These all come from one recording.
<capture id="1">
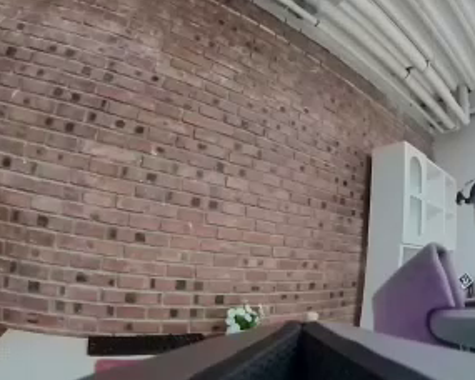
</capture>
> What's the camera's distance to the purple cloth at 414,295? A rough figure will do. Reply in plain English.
From the viewpoint of this photo, the purple cloth at 414,295 is 18 centimeters away.
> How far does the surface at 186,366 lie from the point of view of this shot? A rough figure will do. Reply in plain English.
The z-distance from the camera to the surface at 186,366 is 7 centimeters.
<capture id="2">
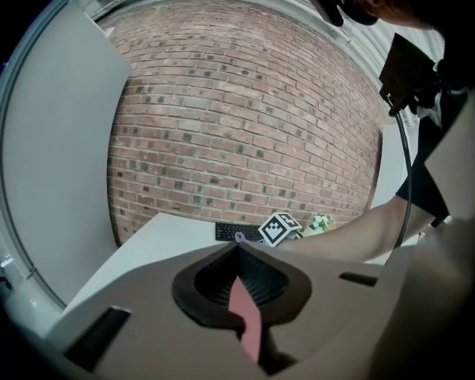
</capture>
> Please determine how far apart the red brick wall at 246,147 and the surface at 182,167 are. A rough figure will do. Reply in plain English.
As the crow flies, the red brick wall at 246,147 to the surface at 182,167 is 33 centimeters.
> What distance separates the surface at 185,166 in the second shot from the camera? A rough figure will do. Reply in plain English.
Seen from the camera, the surface at 185,166 in the second shot lies at a depth of 52 centimeters.
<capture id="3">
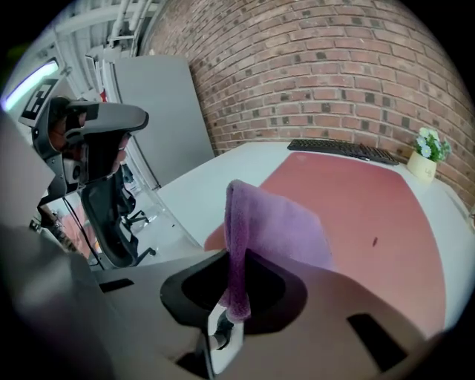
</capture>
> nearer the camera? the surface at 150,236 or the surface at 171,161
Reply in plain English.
In this photo, of the surface at 150,236 and the surface at 171,161, the one closer to the camera is the surface at 171,161.
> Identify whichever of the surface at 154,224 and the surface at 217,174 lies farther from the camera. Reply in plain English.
When the surface at 154,224 and the surface at 217,174 are compared by camera distance, the farther is the surface at 154,224.
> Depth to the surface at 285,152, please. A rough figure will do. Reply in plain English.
The distance between the lens and the surface at 285,152 is 41 centimeters.
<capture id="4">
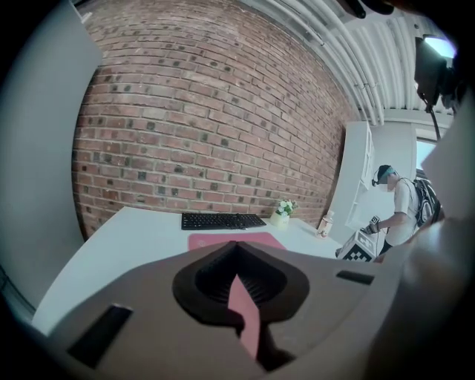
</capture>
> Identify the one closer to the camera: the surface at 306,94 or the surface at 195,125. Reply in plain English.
Checking the surface at 306,94 against the surface at 195,125, the one with less depth is the surface at 195,125.
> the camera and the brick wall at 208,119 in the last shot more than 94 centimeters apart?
no
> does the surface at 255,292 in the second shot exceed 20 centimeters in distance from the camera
no
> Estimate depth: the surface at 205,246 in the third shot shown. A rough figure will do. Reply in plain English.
The z-distance from the camera to the surface at 205,246 in the third shot shown is 16 centimeters.
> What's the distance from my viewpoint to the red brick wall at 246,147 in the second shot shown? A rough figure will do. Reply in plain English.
The camera sees the red brick wall at 246,147 in the second shot shown at a depth of 54 centimeters.
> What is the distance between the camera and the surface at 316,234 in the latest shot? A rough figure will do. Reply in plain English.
From where the picture was taken, the surface at 316,234 in the latest shot is about 60 centimeters away.
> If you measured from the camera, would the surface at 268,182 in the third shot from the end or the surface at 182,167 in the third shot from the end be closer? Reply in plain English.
Comparing how far the surface at 268,182 in the third shot from the end and the surface at 182,167 in the third shot from the end are from the camera, the nearer is the surface at 182,167 in the third shot from the end.
